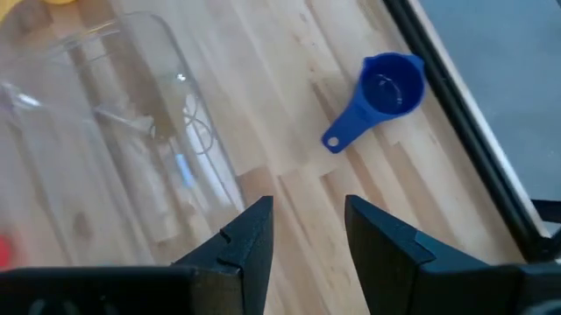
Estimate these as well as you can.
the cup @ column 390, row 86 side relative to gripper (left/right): right
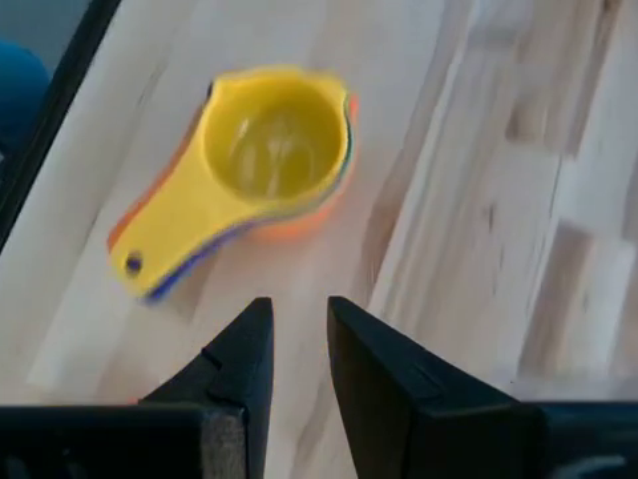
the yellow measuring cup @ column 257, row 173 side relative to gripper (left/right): left
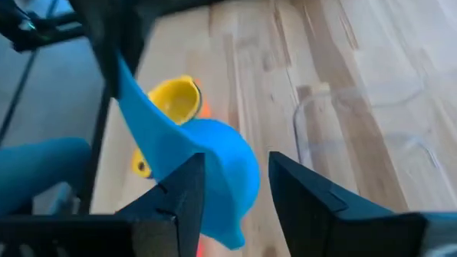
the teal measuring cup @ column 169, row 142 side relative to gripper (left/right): left
